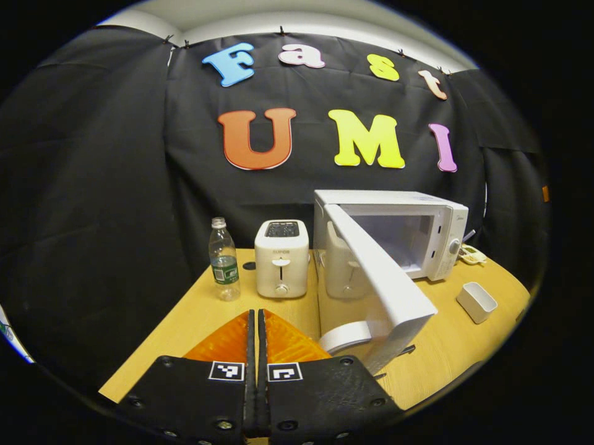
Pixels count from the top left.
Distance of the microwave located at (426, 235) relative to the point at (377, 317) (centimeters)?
Close to 45.6 centimeters.
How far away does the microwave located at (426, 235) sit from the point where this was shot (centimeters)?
Estimated at 44.7 centimeters.
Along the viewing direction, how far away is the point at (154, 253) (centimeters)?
The camera is 58.5 centimeters from the point at (154, 253).
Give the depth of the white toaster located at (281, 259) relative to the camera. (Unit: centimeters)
Maybe 39.5 centimeters.
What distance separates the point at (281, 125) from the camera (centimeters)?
Somewhere near 69.1 centimeters.
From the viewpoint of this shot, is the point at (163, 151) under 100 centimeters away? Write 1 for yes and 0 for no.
1
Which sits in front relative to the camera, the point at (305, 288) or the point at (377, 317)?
Going with the point at (377, 317).
